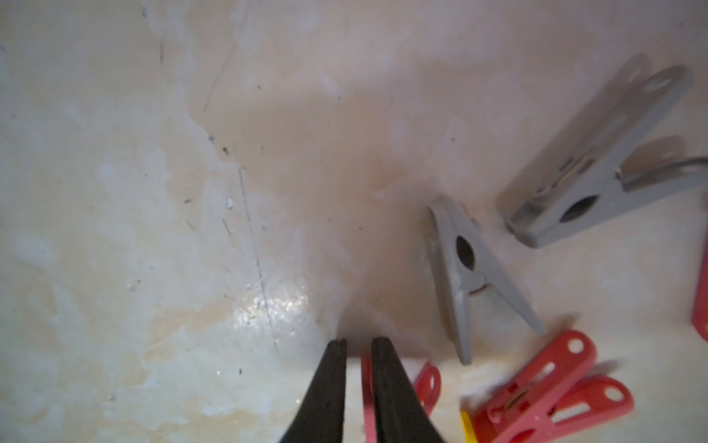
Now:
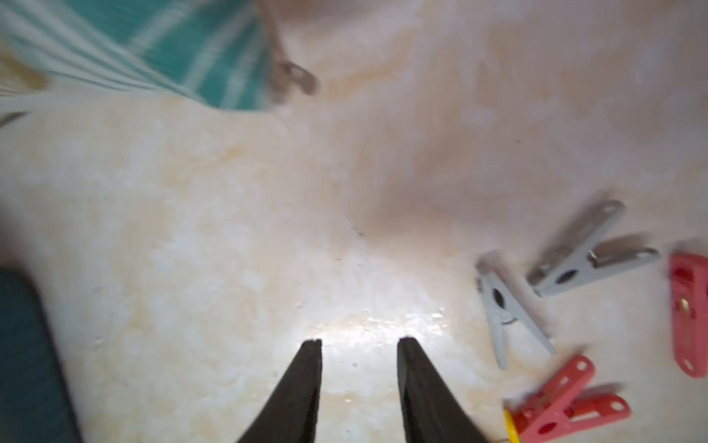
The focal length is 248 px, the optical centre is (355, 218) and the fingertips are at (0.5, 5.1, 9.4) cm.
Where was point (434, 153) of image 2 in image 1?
out of view
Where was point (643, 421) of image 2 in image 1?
[648, 412]
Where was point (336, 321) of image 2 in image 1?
[200, 308]
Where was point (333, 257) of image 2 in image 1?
[177, 195]
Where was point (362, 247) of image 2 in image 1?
[230, 175]
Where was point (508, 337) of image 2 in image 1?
[473, 311]
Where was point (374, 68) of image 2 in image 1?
out of view
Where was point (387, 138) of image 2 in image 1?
out of view
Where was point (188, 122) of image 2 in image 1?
out of view
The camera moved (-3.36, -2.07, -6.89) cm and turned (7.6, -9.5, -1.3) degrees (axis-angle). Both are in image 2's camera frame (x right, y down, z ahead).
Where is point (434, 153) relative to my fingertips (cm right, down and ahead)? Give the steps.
Same point in image 1: out of view, so can't triangulate
Depth ≈ 14.8 cm
Right of the camera ≈ 4.7 cm
Down from the camera ≈ -3.6 cm
From the fingertips = (right, down, depth) - fingertips = (4.7, -3.6, 14.8) - (0.5, 5.1, 9.4) = (4.2, -8.7, 5.4) cm
Would closing now pinch that exact spot? no
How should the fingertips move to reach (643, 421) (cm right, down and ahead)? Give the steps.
Same point in image 1: (648, 412)
Lens distortion: small
With the camera's turn undone = (648, 412) rotated by (-7.6, 9.5, 1.3) degrees = (830, 554)
Shift in x = 830 - 643 = 187 px
Pixels from centre = 830 - 355 = 475 px
Depth = (focal length × move right - pixels from centre × move ahead) / shift = (248 × (-3.36) - 475 × (-6.89)) / 187 = (-833.28 - (-3272.75)) / 187 = 2439.47 / 187 = 13.0 cm
Right of the camera ≈ 15.2 cm
Down from the camera ≈ 9.9 cm
From the fingertips = (right, down, depth) - fingertips = (15.2, 9.9, 13.0) - (0.5, 5.1, 9.4) = (14.7, 4.8, 3.6) cm
Would closing now pinch that exact spot? no
